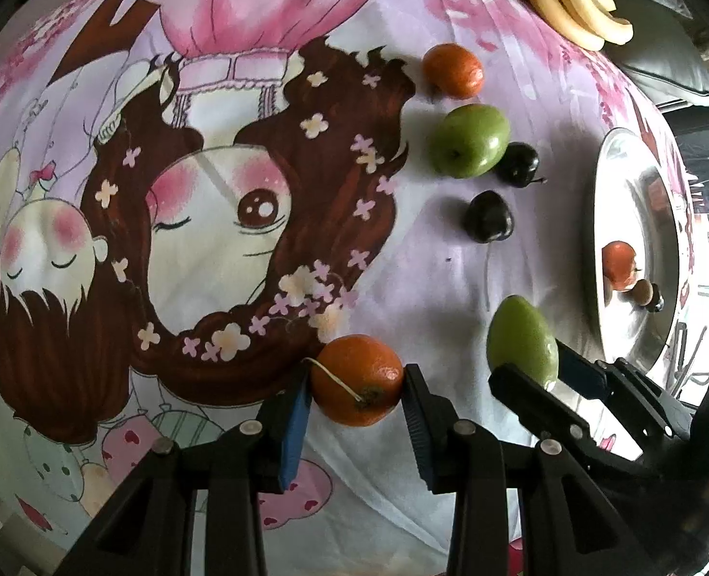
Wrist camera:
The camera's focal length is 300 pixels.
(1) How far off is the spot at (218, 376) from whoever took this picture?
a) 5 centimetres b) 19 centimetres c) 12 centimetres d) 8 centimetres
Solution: c
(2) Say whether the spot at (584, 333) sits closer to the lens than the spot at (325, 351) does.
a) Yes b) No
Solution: b
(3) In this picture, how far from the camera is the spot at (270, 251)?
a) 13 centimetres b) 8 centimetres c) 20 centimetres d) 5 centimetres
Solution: a
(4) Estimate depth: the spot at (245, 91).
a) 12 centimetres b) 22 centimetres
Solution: a
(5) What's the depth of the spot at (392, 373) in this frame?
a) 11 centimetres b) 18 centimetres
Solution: a
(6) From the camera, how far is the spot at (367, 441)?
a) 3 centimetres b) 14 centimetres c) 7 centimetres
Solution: b
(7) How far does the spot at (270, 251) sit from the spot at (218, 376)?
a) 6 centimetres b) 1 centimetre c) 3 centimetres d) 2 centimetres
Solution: a
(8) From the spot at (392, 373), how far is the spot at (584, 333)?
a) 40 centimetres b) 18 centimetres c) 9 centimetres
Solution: b
